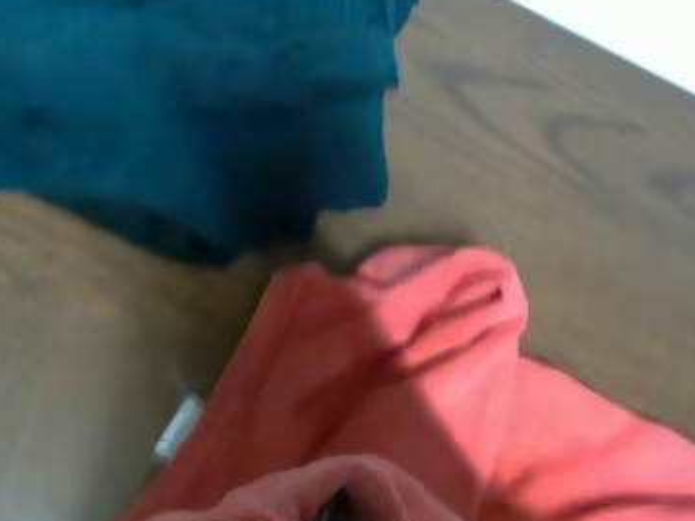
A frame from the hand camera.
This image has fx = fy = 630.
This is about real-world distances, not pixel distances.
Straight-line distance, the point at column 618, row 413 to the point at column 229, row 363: 25.6 cm.
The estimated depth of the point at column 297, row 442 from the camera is 32.2 cm.
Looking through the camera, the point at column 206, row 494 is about 29.6 cm away.
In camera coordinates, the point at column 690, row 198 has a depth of 52.2 cm.
